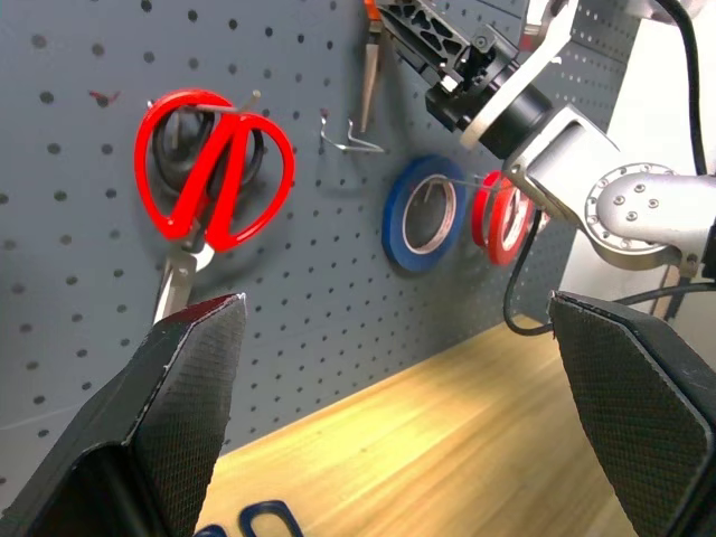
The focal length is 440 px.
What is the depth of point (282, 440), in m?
0.402
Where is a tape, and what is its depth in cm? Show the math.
Position in the image: (416, 257)
Opposite edges: (407, 269), (441, 156)
Size in the image = sqrt((441 - 407)^2 + (269 - 156)^2) = 118 px
Physical size ≈ 11.1 cm
Distance = focal length * physical size / size in the image = 440 * 11.1 / 118 = 41.4 cm
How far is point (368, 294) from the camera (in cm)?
42.5
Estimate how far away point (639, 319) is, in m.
0.079
